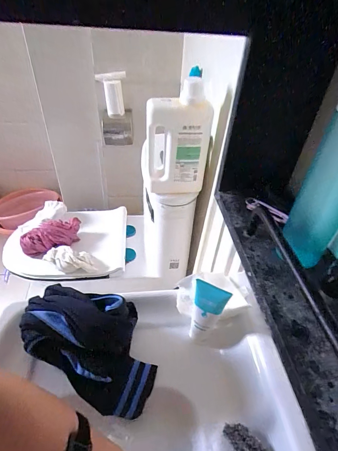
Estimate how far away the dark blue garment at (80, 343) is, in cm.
47.5
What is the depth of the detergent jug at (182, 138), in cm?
72.1
